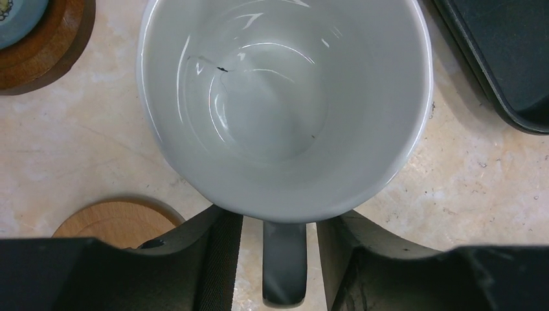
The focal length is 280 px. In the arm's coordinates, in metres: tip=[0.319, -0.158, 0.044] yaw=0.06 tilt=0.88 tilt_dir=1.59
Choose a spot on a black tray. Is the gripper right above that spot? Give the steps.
Black tray: at (498, 27)
Spot straight below the gripper: (279, 191)
Offset right in the image ≈ 0.148 m
Offset up in the image ≈ 0.105 m
Image right, in the arm's axes = (cos(yaw), sin(yaw)) = (cos(0.06), sin(0.06)) = (0.998, 0.060)
Image up, in the arm's axes = (-sin(yaw), cos(yaw)) = (-0.060, 0.998)
Move = offset right * image right + offset up * image up = 0.148 * (0.998, 0.060) + 0.105 * (-0.060, 0.998) = (0.141, 0.114) m
Target = tip + move = (0.319, -0.158) + (0.141, 0.114) = (0.460, -0.044) m
Length of the move = sqrt(0.141^2 + 0.114^2) = 0.181 m
Lined up (within 0.02 m)? 0.181 >= 0.02, so no
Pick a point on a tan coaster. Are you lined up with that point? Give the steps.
Tan coaster: at (124, 223)
Spot straight below the gripper: (279, 191)
Offset right in the image ≈ -0.090 m
Offset up in the image ≈ -0.021 m
Image right, in the arm's axes = (cos(yaw), sin(yaw)) = (cos(0.06), sin(0.06)) = (0.998, 0.060)
Image up, in the arm's axes = (-sin(yaw), cos(yaw)) = (-0.060, 0.998)
Move = offset right * image right + offset up * image up = -0.090 * (0.998, 0.060) + (-0.021) * (-0.060, 0.998) = (-0.089, -0.026) m
Target = tip + move = (0.319, -0.158) + (-0.089, -0.026) = (0.230, -0.184) m
Length of the move = sqrt((-0.089)^2 + (-0.026)^2) = 0.093 m
Lined up (within 0.02 m)? 0.093 >= 0.02, so no
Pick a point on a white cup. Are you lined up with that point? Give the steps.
White cup: at (285, 83)
Spot straight below the gripper: (279, 191)
Offset right in the image ≈ 0.002 m
Offset up in the image ≈ 0.051 m
Image right, in the arm's axes = (cos(yaw), sin(yaw)) = (cos(0.06), sin(0.06)) = (0.998, 0.060)
Image up, in the arm's axes = (-sin(yaw), cos(yaw)) = (-0.060, 0.998)
Move = offset right * image right + offset up * image up = 0.002 * (0.998, 0.060) + 0.051 * (-0.060, 0.998) = (-0.001, 0.051) m
Target = tip + move = (0.319, -0.158) + (-0.001, 0.051) = (0.318, -0.107) m
Length of the move = sqrt((-0.001)^2 + 0.051^2) = 0.051 m
Lined up (within 0.02 m)? 0.051 >= 0.02, so no
